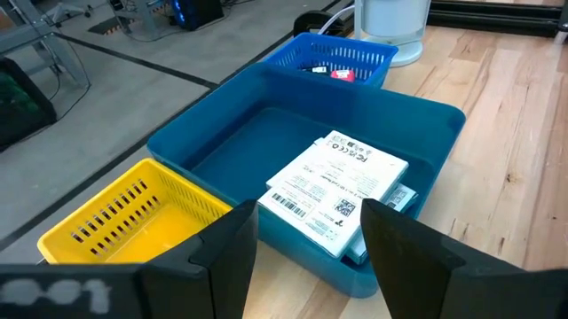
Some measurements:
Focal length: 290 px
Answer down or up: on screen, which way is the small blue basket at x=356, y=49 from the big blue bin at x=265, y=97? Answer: Up
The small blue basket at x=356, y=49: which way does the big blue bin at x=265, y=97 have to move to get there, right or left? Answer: Right
